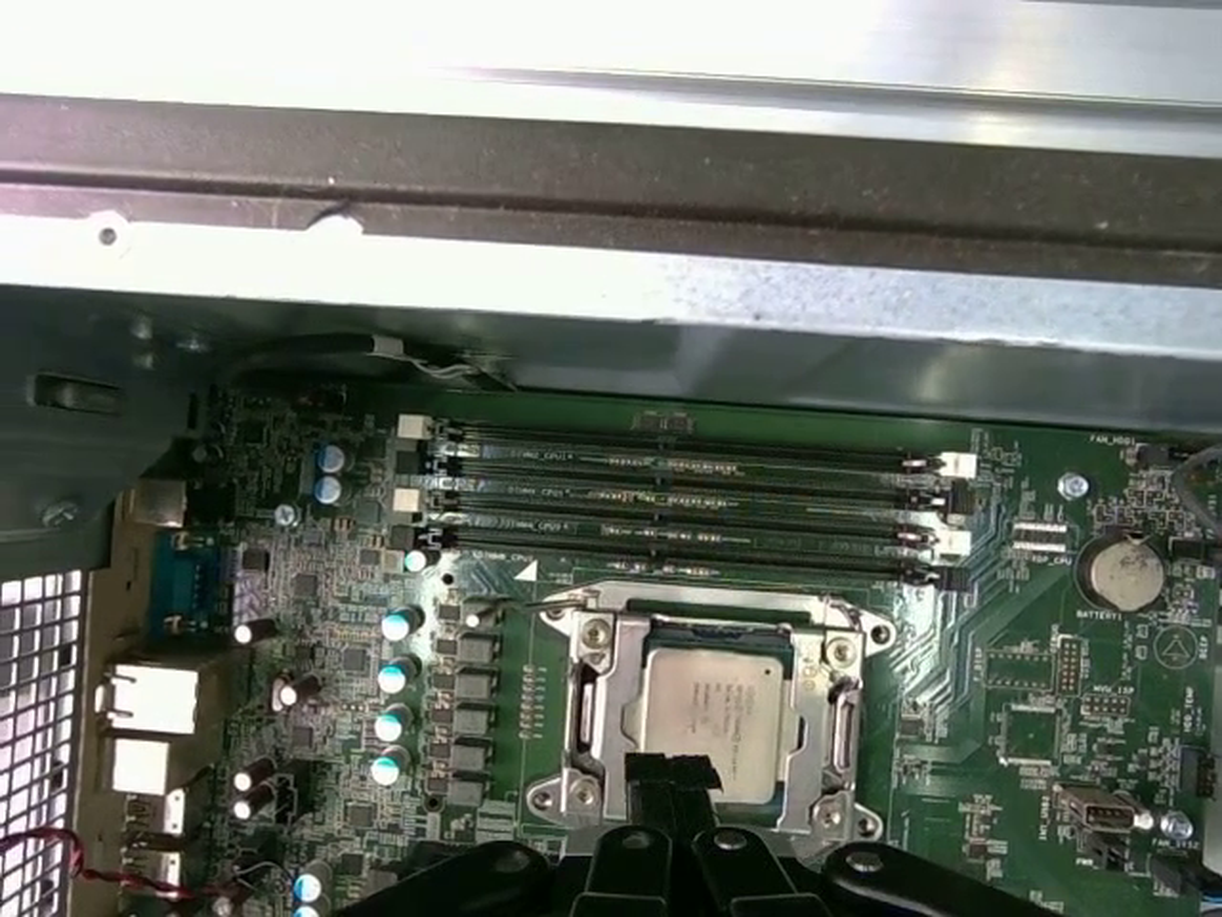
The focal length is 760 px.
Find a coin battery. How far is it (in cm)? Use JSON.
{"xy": [1121, 566], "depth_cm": 20.9}
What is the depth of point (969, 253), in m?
0.071
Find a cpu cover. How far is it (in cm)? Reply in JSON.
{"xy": [589, 709], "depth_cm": 21.5}
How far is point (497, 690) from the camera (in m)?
0.220
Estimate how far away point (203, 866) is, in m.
0.219
